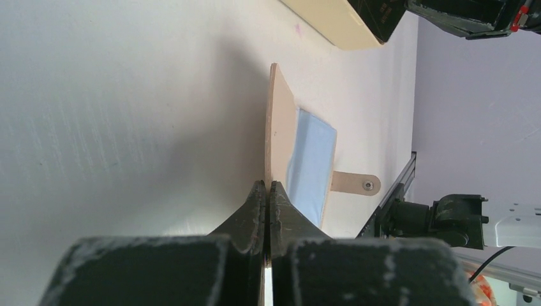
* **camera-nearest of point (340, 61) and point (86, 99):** Point (86, 99)
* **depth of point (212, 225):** 15.7 centimeters
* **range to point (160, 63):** 12.2 centimeters
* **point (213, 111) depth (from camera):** 15.1 centimeters
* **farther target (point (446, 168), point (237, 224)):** Point (446, 168)
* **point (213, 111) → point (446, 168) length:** 77.0 centimeters
